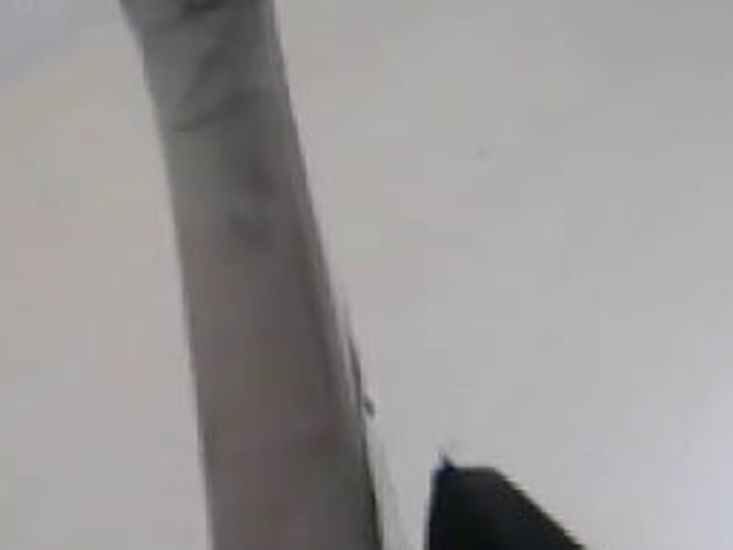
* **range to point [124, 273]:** 0.485 m
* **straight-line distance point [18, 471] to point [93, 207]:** 0.144 m
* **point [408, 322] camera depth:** 0.463 m
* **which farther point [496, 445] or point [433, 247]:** point [433, 247]
